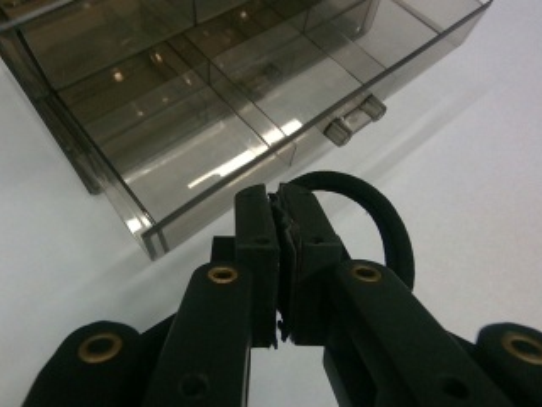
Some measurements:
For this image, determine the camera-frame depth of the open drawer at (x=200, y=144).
225 mm.
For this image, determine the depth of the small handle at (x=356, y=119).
181 mm.
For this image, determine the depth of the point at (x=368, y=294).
68 mm.
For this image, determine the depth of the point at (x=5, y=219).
190 mm.
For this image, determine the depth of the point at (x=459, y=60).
283 mm.
